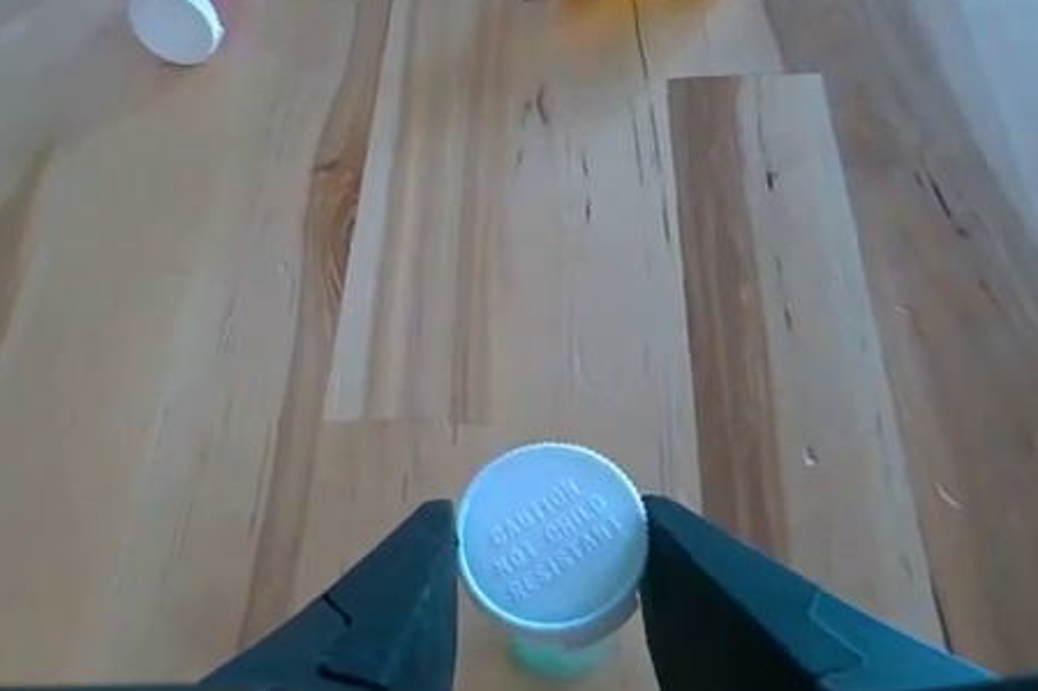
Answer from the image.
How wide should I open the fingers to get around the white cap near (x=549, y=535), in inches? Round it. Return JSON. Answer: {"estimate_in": 1}
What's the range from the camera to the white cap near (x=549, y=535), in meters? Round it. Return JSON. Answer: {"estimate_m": 0.10}
